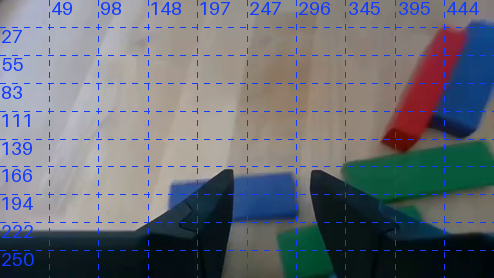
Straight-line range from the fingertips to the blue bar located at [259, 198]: 3.5 centimeters.
